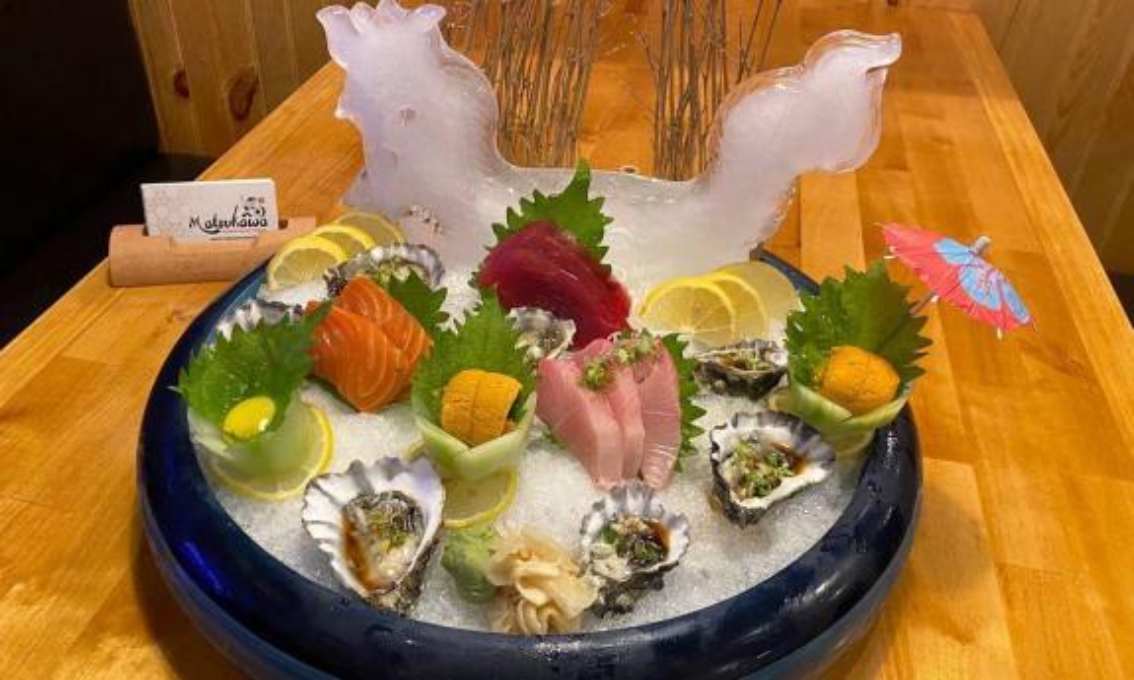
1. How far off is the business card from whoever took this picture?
39.2 inches.
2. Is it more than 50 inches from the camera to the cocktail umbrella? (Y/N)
N.
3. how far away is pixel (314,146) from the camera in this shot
47.7 inches.
